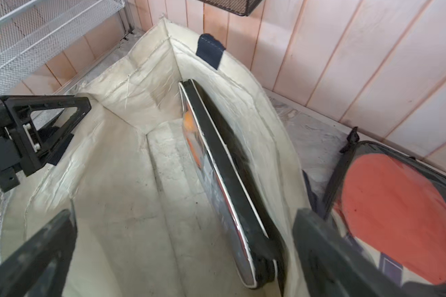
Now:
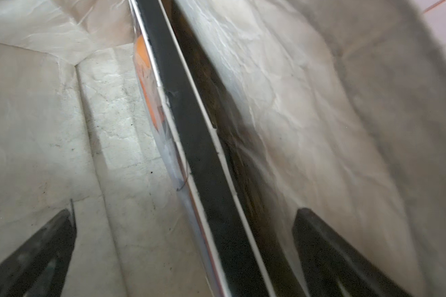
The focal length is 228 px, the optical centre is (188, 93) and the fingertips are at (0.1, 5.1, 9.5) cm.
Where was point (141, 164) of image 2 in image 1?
[189, 197]
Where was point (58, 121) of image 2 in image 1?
[137, 167]
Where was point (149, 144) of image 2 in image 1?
[194, 184]
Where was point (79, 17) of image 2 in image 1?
[158, 103]
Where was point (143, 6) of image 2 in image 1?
[189, 94]
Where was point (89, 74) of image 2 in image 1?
[154, 140]
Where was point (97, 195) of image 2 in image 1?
[161, 216]
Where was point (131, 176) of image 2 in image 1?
[183, 206]
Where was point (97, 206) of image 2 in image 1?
[162, 224]
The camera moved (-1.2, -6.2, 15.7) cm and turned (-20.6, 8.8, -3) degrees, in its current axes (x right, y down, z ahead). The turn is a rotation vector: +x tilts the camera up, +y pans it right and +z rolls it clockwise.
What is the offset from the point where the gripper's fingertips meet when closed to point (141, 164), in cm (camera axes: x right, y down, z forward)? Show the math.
Same point in image 1: (189, 197)
Lens distortion: small, but non-square pixels can throw off triangulation
Depth by eye ≈ 27.5 cm
Right of the camera ≈ -5.8 cm
Down from the camera ≈ 8.0 cm
From the fingertips = (right, down, depth) - fingertips = (-5.8, 8.0, 27.5) - (0.1, 5.1, 9.5) = (-5.9, 2.9, 18.0) cm
Would closing now pinch that exact spot? no
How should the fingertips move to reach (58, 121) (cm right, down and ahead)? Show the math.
Same point in image 1: (137, 167)
Lens distortion: small
Corrected for the turn = (137, 167) rotated by (20.6, -8.8, 3) degrees = (100, 80)
Parallax in x = 100 - 58 = 42 px
Pixels from centre = 100 - 188 = -88 px
Depth = (focal length · move right - pixels from centre · move ahead) / parallax = (228 · (-1.2) - (-88) · 15.7) / 42 = (-273.6 - (-1381.6)) / 42 = 1108 / 42 = 26.4 cm
Right of the camera ≈ -15.0 cm
Down from the camera ≈ 3.0 cm
From the fingertips = (right, down, depth) - fingertips = (-15.0, 3.0, 26.4) - (0.1, 5.1, 9.5) = (-15.1, -2.1, 16.9) cm
Would closing now pinch that exact spot? no
